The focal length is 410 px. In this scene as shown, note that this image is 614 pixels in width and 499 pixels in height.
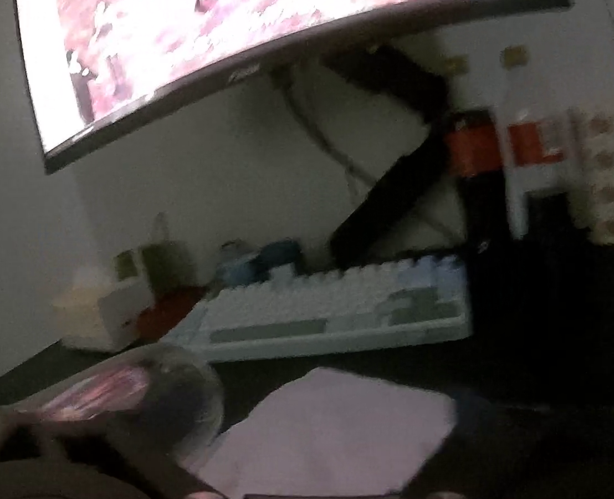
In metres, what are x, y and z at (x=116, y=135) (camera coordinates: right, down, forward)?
(-0.213, -0.131, 0.419)

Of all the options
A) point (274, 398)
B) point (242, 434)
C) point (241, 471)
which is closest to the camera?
point (241, 471)

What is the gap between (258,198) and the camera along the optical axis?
0.670m

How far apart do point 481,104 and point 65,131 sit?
0.483 meters

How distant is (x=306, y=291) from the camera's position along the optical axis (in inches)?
17.13

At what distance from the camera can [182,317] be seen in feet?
1.629

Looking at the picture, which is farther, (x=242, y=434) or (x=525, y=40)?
(x=525, y=40)

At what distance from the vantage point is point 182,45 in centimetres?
36.2

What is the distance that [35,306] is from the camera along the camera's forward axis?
37.07 inches

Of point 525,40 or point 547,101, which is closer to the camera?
point 547,101

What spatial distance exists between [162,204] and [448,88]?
0.526 m

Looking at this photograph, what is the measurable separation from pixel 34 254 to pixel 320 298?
857 millimetres

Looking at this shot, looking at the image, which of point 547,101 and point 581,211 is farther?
point 581,211

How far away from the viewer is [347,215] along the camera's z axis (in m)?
0.630

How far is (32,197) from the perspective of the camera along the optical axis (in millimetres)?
846

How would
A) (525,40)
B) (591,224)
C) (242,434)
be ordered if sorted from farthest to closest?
1. (525,40)
2. (591,224)
3. (242,434)

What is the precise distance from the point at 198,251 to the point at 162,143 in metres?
0.209

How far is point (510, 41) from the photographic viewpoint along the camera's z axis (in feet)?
1.570

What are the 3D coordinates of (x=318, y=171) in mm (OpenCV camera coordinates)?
(18, -119, 627)

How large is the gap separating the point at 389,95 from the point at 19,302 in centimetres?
108.7

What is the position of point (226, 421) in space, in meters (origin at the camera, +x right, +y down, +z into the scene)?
(-0.059, 0.123, 0.279)

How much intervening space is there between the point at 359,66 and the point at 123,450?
50.9 centimetres

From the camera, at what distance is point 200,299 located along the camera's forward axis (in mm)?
506
